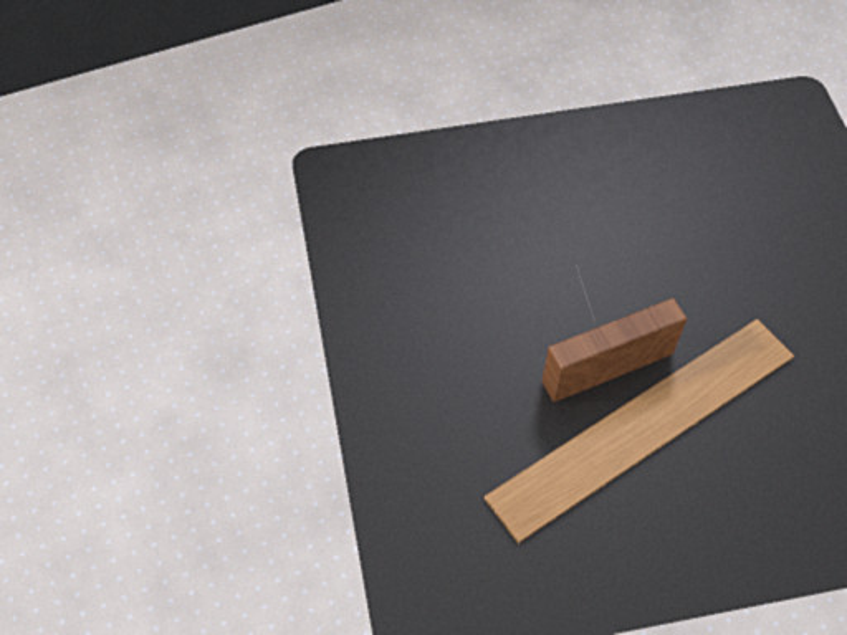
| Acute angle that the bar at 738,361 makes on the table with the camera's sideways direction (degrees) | 34 |
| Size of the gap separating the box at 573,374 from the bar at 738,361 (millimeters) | 11 |
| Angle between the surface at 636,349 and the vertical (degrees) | 0 |
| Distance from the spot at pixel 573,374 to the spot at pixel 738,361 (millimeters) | 109 |
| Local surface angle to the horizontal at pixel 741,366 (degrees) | 0 |
